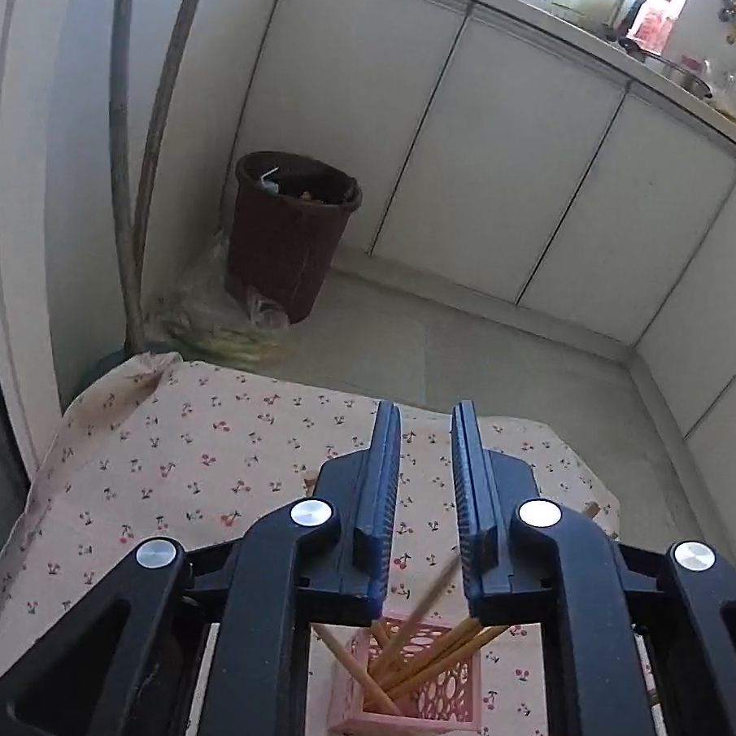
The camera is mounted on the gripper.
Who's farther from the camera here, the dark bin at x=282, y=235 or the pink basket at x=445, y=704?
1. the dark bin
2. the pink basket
1
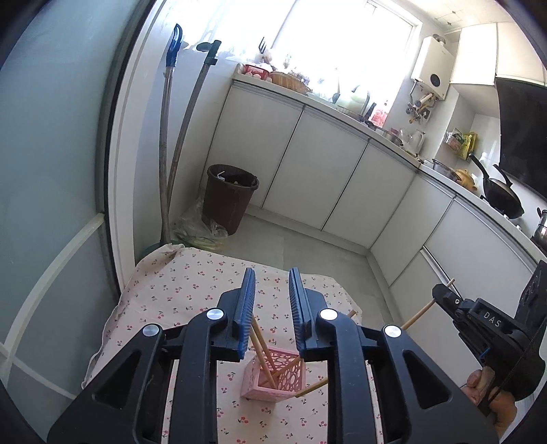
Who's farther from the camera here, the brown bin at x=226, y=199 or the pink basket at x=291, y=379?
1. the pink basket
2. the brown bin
2
